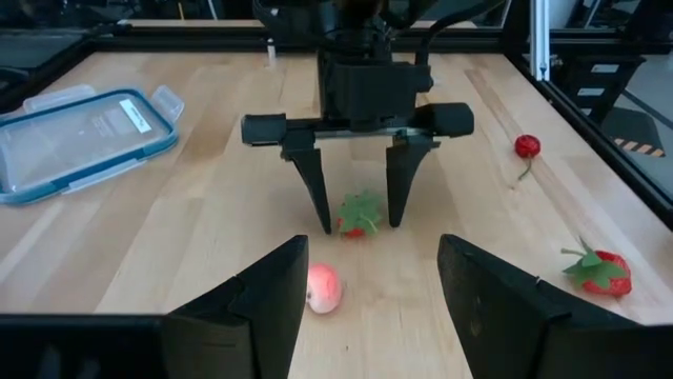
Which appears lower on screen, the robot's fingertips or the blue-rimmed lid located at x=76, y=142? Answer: the robot's fingertips
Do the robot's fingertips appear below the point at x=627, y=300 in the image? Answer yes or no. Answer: no
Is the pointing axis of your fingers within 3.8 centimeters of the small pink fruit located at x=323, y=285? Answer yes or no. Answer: no
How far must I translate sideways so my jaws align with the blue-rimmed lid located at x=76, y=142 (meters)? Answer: 0.304 meters to the left
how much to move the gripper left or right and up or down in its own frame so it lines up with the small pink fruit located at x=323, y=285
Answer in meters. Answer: 0.021 meters to the left, 0.080 meters down
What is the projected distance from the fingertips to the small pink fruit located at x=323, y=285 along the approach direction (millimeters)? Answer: ~97 millimeters
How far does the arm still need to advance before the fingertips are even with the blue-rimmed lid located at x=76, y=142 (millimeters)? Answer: ~273 millimeters
